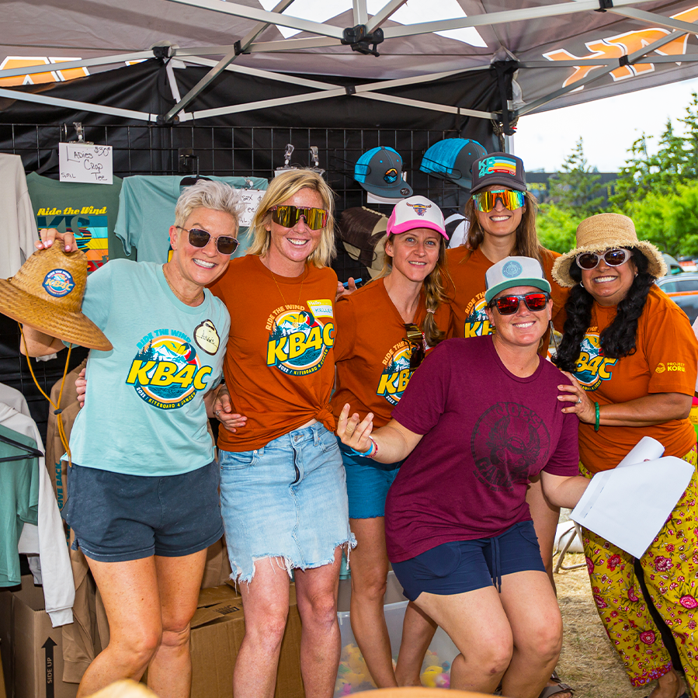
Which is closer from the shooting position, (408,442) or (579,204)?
(408,442)

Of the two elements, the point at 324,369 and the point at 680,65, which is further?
the point at 680,65

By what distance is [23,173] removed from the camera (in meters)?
3.27

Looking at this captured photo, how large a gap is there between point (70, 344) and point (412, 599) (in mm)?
1292

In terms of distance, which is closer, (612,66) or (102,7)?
(102,7)

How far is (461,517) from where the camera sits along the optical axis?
2.27 meters

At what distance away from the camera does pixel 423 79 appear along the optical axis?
163 inches

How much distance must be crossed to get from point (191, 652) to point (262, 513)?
85 cm

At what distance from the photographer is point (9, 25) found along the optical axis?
3194 mm

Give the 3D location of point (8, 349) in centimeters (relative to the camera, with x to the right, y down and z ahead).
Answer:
(-166, 0, 352)

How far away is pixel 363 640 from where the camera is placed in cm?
265

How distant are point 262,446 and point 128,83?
2.32 meters

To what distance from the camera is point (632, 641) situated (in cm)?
297

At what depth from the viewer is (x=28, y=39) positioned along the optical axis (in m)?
3.38

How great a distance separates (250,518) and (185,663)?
0.51m

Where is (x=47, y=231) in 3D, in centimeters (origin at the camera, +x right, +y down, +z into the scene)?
(-81, -32, 193)

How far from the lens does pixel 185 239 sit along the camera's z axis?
217cm

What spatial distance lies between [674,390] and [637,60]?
7.10 feet

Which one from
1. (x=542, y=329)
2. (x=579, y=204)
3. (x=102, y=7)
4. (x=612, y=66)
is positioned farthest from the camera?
(x=579, y=204)

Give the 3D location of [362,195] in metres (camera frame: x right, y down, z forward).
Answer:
(0.08, -0.89, 4.18)

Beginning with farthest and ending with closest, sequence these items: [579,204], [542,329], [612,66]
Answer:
1. [579,204]
2. [612,66]
3. [542,329]

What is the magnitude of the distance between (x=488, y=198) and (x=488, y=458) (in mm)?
1052

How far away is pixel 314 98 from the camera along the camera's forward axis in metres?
3.98
